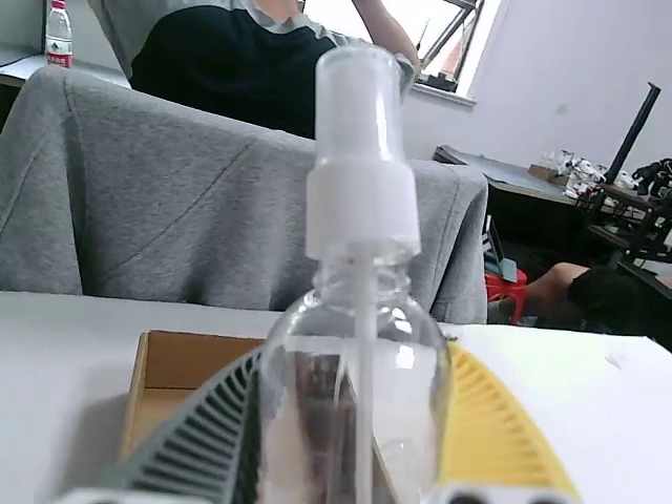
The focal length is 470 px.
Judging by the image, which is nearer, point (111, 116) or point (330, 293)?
point (330, 293)

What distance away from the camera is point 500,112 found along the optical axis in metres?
2.713

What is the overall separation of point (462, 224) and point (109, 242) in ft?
1.291

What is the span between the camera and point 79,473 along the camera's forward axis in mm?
294

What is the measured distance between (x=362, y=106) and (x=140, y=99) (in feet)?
1.278

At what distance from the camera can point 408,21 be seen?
2455mm

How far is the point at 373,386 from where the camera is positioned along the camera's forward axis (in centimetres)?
9.4

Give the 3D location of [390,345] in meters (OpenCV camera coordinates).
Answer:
(0.011, 0.018, 0.096)

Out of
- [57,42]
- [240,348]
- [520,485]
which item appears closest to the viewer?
[520,485]

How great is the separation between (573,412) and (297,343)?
0.502 meters

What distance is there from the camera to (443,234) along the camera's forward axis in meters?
0.566

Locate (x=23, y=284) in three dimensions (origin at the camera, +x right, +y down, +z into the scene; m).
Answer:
(-0.307, 0.027, 0.468)

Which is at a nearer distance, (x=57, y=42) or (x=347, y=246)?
(x=347, y=246)

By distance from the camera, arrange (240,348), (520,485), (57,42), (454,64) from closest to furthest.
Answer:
(520,485), (240,348), (57,42), (454,64)

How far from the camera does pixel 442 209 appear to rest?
1.805 ft

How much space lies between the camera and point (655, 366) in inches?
25.12

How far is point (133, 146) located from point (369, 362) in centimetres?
41.1

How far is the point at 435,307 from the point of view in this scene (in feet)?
2.031

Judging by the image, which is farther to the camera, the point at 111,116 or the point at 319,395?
the point at 111,116

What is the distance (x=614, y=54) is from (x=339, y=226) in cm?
324.4

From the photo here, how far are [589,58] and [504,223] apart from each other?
45.63 inches

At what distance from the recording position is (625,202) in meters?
1.933

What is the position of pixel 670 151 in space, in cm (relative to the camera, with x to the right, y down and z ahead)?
(206.0, -64.8, 292.4)
